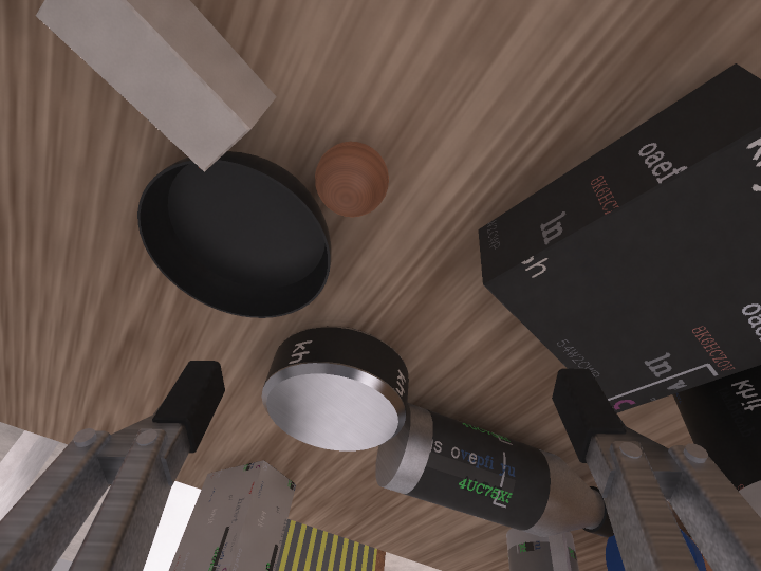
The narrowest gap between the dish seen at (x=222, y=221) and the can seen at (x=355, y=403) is 3 centimetres.
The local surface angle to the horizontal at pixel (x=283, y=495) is 90 deg.
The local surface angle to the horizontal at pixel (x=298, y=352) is 90 deg.
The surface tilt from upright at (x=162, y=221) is 21 deg.
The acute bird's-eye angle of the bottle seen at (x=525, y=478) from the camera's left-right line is 23 deg.
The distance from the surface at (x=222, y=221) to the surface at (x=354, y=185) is 8 centimetres.
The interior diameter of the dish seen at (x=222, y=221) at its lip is 9 centimetres.
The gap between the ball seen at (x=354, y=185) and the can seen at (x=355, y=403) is 8 centimetres.
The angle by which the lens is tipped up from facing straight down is 42 deg.
